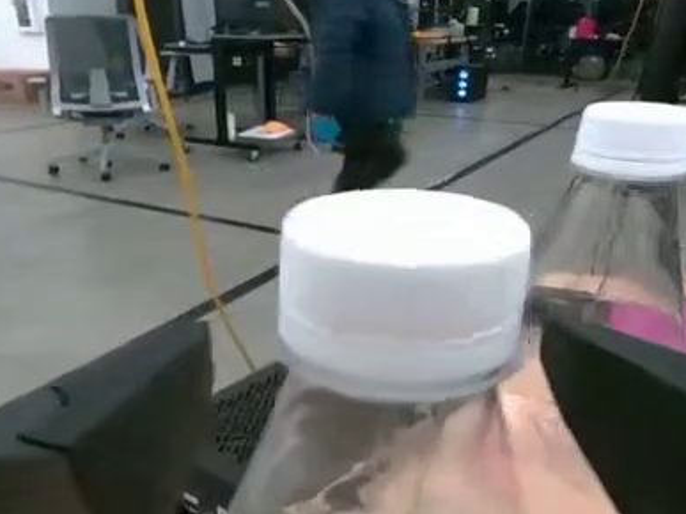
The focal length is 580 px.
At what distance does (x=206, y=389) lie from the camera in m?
0.090

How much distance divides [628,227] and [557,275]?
0.024m

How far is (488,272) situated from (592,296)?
98mm

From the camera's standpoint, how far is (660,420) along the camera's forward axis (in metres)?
0.070

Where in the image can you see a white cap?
(405, 295)

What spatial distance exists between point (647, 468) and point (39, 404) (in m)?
0.076

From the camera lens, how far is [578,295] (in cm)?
17.0

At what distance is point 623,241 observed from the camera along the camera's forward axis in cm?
16.3

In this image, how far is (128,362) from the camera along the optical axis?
8.2cm

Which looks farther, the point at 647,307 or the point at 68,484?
the point at 647,307

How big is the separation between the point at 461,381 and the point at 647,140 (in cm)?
10.3

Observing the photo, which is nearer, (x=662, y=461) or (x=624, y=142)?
(x=662, y=461)

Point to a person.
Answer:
(366,43)

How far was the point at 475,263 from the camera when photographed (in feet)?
0.273

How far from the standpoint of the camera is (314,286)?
0.085 metres

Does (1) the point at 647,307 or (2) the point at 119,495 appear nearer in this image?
(2) the point at 119,495

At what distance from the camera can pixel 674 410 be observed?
0.224 ft

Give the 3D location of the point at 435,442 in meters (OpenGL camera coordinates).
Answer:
(0.014, -0.029, -0.093)

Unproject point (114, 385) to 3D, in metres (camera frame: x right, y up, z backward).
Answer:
(-0.031, -0.017, -0.076)
